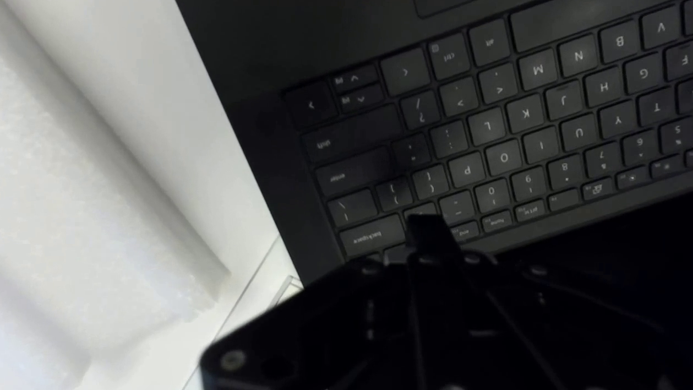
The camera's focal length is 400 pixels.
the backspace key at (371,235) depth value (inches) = 8.3
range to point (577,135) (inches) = 7.8
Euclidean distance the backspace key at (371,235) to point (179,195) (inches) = 4.0
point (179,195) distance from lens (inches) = 8.1
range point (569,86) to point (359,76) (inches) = 3.9
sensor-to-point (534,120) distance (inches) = 7.6
